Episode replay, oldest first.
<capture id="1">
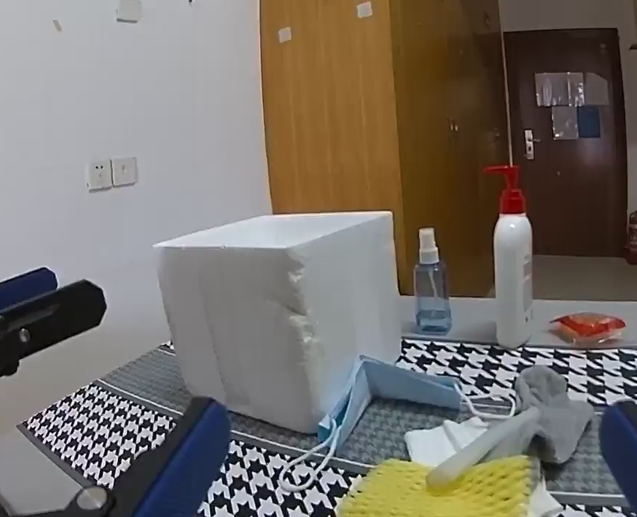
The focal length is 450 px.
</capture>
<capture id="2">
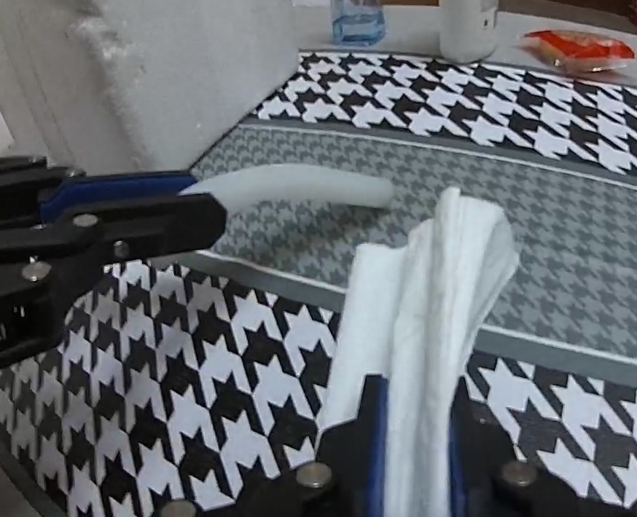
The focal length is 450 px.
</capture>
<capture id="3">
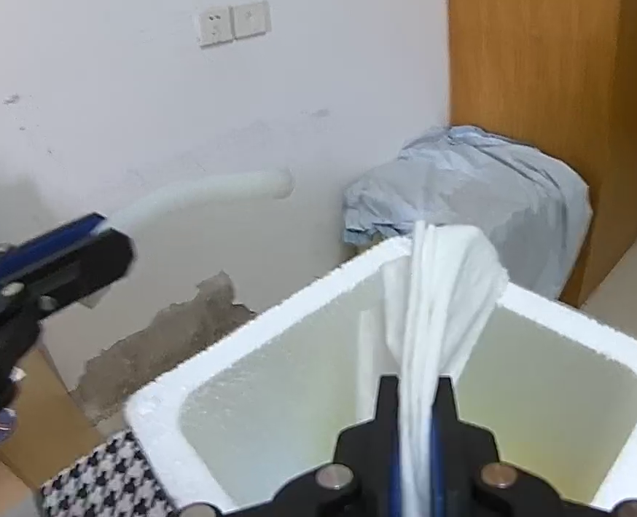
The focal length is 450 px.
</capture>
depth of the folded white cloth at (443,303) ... 128 millimeters
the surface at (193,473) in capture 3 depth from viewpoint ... 140 millimeters
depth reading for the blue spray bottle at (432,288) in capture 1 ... 520 millimeters
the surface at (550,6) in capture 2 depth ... 2706 millimeters
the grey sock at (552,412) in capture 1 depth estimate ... 295 millimeters
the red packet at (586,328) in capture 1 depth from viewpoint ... 416 millimeters
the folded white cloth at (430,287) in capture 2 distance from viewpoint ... 123 millimeters
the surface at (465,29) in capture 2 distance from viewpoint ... 277 millimeters
